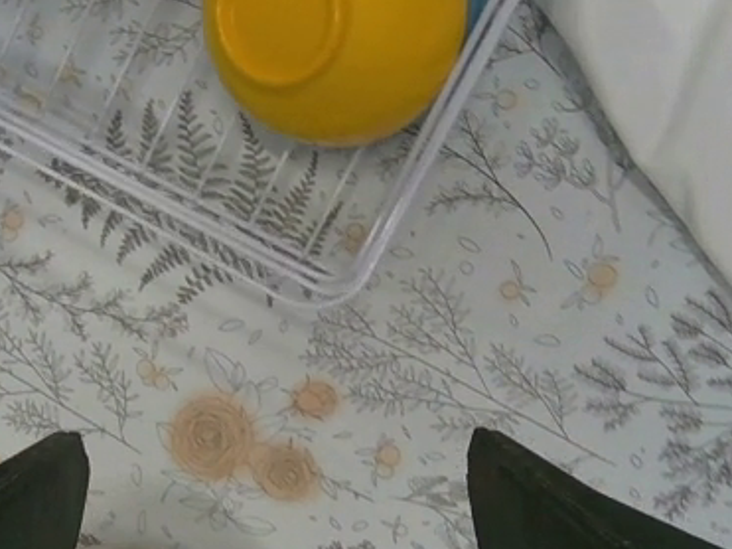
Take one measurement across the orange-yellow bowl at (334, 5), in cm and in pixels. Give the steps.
Actual size ≈ 10.1 cm
Opposite edges: (204, 5), (464, 5)
Size in pixels = 464 − 204 = 260 px
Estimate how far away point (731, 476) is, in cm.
35.2
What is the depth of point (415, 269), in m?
0.37
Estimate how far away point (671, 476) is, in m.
0.36
